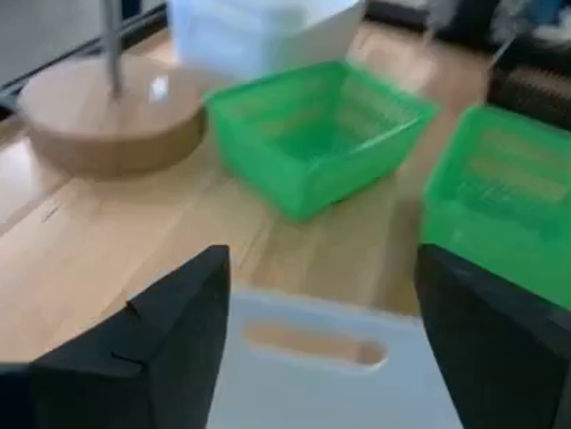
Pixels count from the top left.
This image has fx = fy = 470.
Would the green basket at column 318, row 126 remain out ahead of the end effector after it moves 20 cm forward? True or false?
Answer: True
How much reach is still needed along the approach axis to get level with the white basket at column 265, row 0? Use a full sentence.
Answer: The gripper's remaining advance to be level with the white basket at column 265, row 0 is 33.3 cm.
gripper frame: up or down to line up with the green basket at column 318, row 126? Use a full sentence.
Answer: To aim directly at the green basket at column 318, row 126, the end effector must shift, in its own frame, down.
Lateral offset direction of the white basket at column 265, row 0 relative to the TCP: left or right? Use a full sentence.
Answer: To bring the tool in line with the white basket at column 265, row 0, nudge it left.
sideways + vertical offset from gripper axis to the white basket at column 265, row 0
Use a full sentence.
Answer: In the end effector's frame, pointing the fingers straight at the white basket at column 265, row 0 calls for a shift of 3.0 cm left and 6.8 cm up.
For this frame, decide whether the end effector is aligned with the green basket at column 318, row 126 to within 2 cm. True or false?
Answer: False
